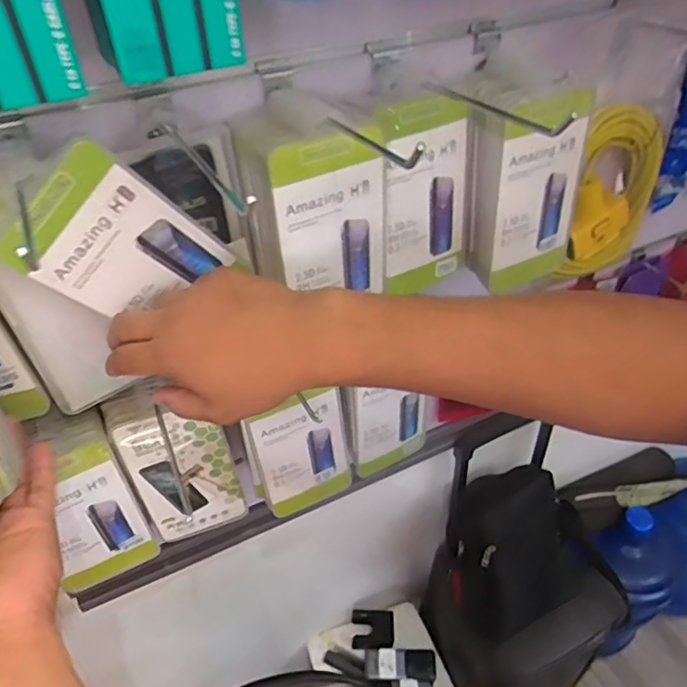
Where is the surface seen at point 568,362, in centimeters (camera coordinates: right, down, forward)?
(12.0, 1.1, 30.5)

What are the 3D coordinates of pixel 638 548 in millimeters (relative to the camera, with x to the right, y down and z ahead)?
(611, 424, 1151)

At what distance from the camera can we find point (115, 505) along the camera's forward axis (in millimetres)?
502

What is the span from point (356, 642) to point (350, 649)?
0.140 ft

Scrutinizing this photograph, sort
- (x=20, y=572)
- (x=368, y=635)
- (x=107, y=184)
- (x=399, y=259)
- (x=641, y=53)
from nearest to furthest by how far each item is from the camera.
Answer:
(x=20, y=572), (x=107, y=184), (x=399, y=259), (x=641, y=53), (x=368, y=635)

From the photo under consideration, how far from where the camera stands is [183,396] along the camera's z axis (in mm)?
372

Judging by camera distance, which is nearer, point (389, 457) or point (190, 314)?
point (190, 314)

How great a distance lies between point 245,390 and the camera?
349mm

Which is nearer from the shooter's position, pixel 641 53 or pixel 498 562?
pixel 641 53

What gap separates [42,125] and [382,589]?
3.298 ft

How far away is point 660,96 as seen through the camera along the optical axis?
635 millimetres

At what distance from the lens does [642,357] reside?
0.962 ft

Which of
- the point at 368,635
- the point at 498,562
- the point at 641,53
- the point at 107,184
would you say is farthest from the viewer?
the point at 368,635

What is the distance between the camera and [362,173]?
41.3 cm

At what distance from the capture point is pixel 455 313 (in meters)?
0.335

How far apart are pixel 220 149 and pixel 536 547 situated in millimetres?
820

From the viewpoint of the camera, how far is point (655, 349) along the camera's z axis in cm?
29.3

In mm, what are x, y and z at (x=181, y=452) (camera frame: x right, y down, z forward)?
(-147, 99, 514)

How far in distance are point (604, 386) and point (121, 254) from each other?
1.012 ft

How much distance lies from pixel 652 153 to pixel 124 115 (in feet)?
1.813

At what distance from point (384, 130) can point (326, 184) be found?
68 mm

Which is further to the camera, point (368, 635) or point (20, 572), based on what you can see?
point (368, 635)

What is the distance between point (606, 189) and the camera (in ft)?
2.106
